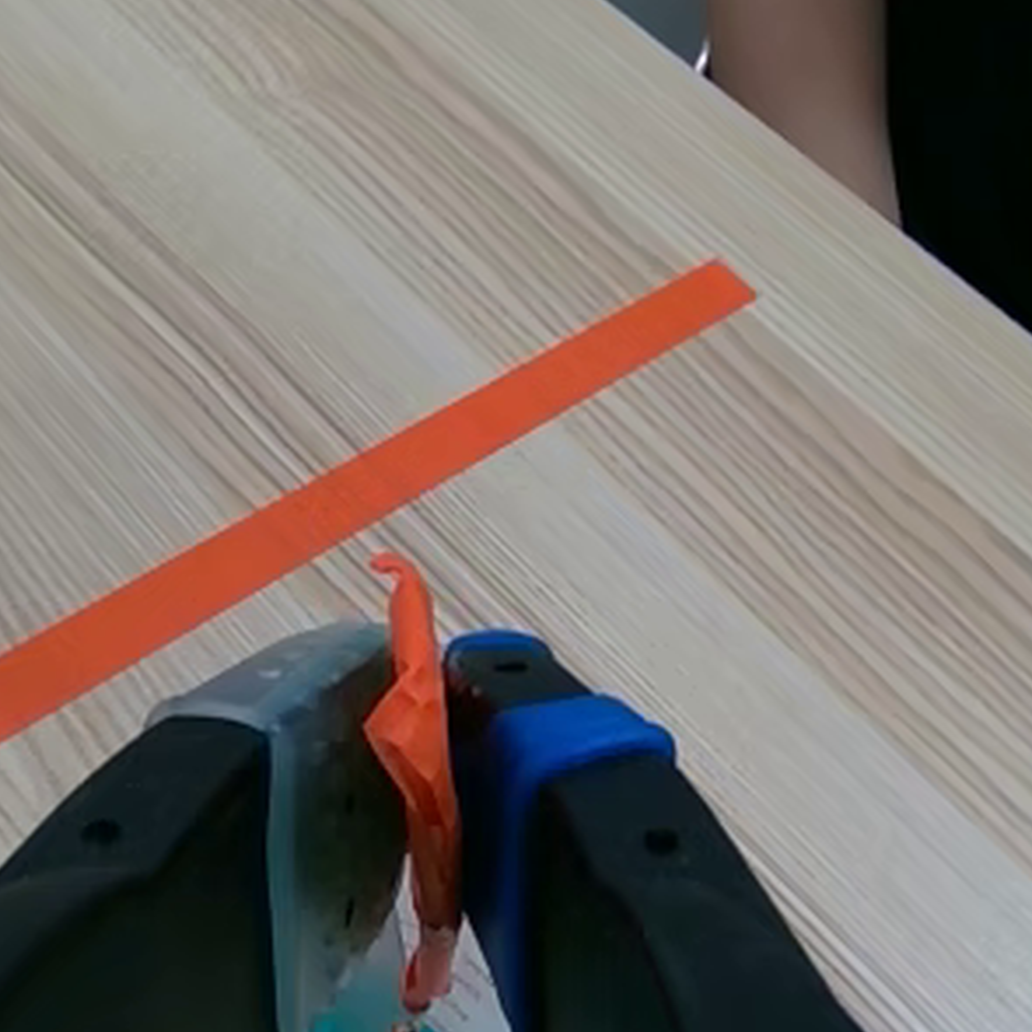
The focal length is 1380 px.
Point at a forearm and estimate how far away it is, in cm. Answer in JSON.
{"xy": [799, 54], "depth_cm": 61.1}
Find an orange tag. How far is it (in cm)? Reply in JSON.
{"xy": [411, 711], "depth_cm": 11.5}
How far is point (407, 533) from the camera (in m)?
0.354
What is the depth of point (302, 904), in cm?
11.1
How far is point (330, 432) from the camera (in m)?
0.367
